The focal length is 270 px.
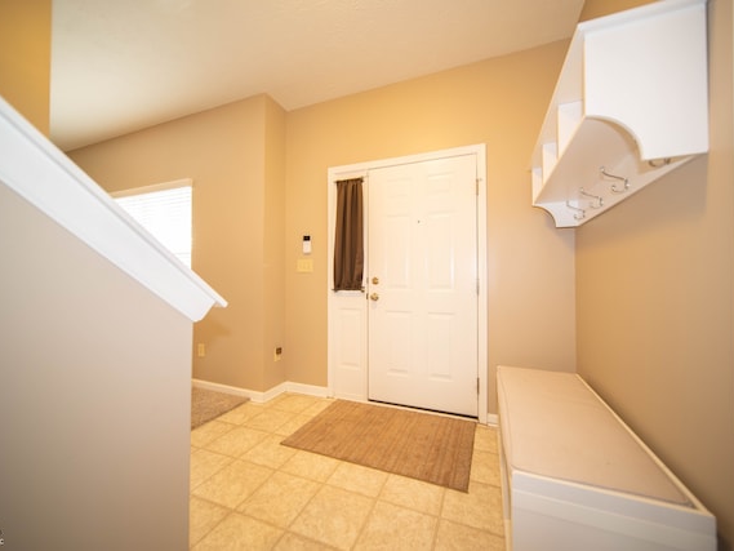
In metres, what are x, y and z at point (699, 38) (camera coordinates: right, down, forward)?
(0.93, -0.66, 0.72)

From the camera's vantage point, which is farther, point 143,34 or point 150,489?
point 143,34

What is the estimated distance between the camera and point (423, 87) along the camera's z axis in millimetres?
2284

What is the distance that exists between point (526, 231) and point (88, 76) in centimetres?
382

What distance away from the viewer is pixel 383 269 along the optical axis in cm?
242

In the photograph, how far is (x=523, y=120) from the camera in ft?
6.52

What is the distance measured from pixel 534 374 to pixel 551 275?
73 centimetres

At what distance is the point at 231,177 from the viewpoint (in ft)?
8.85

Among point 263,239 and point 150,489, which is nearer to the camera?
point 150,489

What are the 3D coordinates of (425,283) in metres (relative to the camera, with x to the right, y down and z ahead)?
(0.50, 0.06, 2.27)

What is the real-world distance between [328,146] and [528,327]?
234 cm

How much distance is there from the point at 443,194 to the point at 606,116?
1.44 meters

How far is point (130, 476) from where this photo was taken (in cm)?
69

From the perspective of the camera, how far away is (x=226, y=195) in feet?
8.96

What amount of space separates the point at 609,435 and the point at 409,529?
940mm

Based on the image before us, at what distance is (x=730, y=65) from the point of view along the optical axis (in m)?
0.65

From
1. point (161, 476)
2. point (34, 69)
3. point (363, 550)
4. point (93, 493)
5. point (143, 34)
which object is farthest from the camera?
point (143, 34)

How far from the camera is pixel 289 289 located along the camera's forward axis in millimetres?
2788

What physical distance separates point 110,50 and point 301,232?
75.5 inches

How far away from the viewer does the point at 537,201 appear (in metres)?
1.74

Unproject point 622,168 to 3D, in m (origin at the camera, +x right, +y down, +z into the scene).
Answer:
(1.05, -0.44, 1.07)

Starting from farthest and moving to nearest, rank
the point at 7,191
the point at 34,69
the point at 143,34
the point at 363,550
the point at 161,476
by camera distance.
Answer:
the point at 143,34
the point at 34,69
the point at 363,550
the point at 161,476
the point at 7,191

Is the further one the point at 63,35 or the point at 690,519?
the point at 63,35
